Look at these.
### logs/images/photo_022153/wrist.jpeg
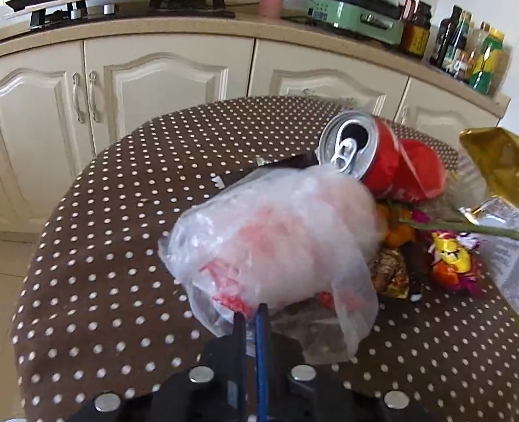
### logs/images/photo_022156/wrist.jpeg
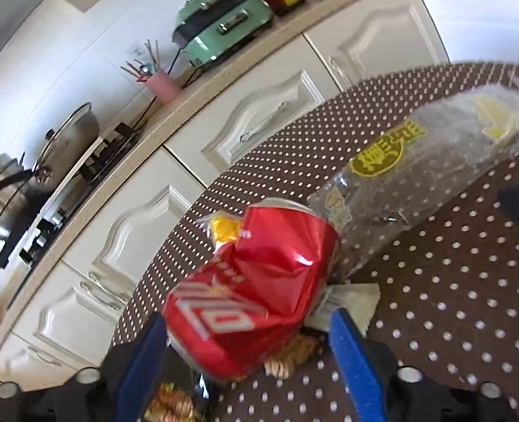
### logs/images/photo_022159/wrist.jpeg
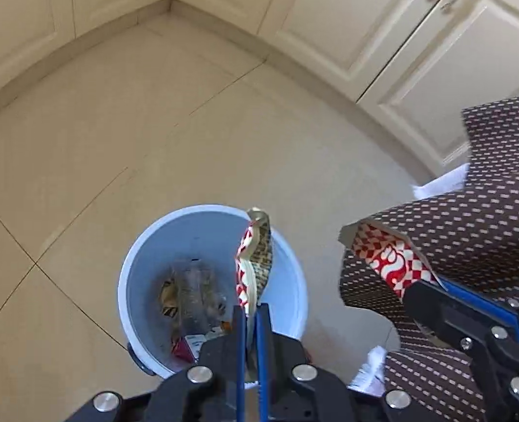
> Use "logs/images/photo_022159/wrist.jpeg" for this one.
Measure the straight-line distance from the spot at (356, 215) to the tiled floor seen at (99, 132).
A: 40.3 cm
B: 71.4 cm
B
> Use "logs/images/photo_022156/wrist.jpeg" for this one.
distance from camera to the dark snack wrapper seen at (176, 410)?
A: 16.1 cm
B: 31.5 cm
A
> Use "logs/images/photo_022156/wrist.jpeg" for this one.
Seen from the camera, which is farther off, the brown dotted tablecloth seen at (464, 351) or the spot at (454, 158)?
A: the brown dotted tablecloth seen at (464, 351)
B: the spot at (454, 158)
B
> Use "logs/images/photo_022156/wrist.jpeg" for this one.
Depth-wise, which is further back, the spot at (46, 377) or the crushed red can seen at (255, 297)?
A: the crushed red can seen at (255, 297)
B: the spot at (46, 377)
B
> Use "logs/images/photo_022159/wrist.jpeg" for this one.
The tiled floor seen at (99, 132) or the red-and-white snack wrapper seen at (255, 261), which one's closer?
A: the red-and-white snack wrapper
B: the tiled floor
A
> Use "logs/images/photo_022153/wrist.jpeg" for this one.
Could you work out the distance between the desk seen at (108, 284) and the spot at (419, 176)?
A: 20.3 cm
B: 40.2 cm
A
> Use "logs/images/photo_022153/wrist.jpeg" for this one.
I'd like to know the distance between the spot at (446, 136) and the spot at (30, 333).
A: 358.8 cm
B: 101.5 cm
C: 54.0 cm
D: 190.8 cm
B
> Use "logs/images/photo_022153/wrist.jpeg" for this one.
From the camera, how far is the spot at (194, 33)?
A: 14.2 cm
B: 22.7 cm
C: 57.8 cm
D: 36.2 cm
C
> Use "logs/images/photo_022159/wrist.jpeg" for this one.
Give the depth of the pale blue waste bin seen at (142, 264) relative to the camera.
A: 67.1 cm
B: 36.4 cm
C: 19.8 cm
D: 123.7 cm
B
